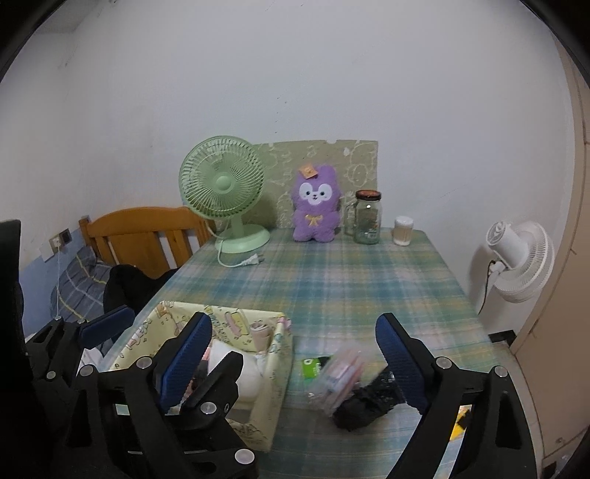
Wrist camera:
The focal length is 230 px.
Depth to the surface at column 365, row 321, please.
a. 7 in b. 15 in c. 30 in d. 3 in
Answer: b
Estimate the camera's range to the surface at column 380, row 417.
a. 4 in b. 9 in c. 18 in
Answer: b
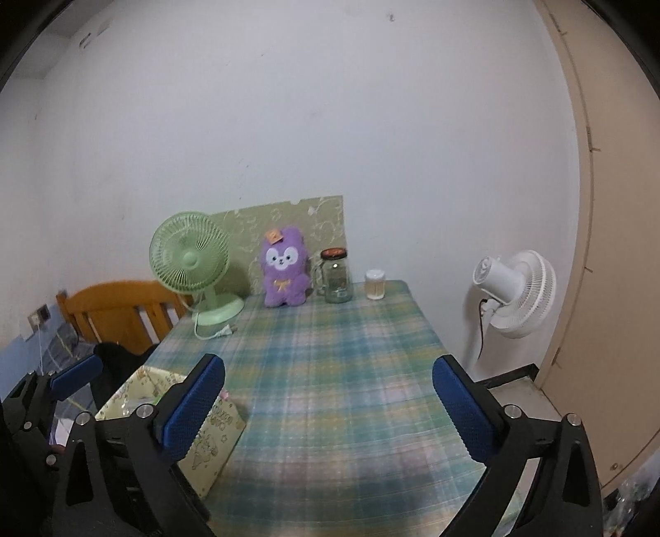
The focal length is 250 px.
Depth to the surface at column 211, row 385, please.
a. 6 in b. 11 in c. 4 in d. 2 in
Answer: c
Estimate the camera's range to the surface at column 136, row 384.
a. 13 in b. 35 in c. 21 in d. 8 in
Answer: a
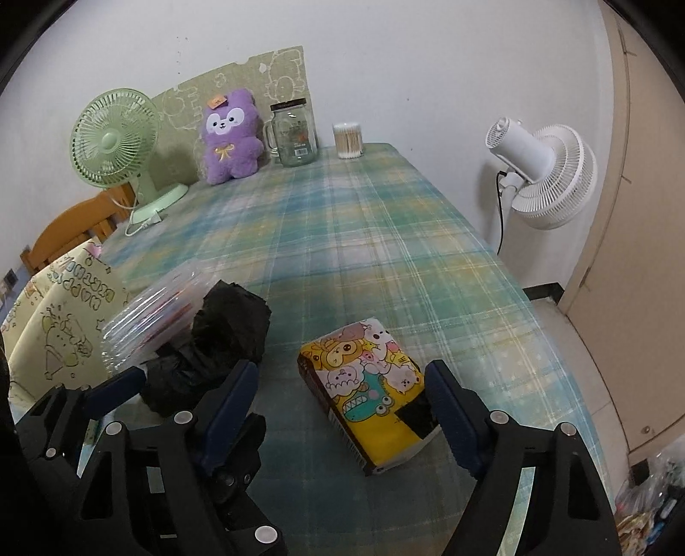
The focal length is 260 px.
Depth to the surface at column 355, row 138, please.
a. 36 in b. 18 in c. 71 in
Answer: b
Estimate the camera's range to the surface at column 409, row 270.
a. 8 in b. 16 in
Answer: a
